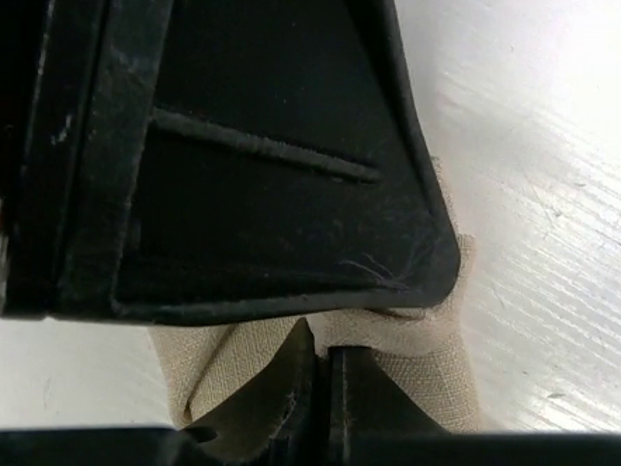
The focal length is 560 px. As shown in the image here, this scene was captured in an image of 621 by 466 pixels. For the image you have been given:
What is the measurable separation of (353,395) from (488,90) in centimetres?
8.9

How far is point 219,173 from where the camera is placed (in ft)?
0.27

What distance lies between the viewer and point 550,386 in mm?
145

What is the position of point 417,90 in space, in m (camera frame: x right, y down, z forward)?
(0.028, -0.037, 0.145)

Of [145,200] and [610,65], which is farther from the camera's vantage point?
[610,65]

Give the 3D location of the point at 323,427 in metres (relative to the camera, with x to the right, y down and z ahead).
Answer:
(0.002, 0.033, 0.092)

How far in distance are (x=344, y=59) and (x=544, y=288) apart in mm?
88

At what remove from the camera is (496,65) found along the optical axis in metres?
0.14

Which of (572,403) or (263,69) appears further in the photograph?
(572,403)

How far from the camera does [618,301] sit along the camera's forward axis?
0.14m

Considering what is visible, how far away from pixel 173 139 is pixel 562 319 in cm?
11.4

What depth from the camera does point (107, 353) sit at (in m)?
0.17

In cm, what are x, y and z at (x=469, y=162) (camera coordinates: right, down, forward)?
(4.2, -1.9, 14.4)

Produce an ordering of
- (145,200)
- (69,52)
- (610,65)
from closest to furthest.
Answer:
(69,52) → (145,200) → (610,65)

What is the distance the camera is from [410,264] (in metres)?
0.11

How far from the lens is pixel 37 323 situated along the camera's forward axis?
179 mm

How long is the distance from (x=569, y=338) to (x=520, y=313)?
0.01m

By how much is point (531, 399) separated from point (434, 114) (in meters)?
0.08

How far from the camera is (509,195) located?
142 millimetres

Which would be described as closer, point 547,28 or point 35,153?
point 35,153

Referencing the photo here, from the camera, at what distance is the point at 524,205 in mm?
142

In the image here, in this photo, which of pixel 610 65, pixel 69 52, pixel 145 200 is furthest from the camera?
pixel 610 65

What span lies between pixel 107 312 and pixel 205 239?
2.1 centimetres
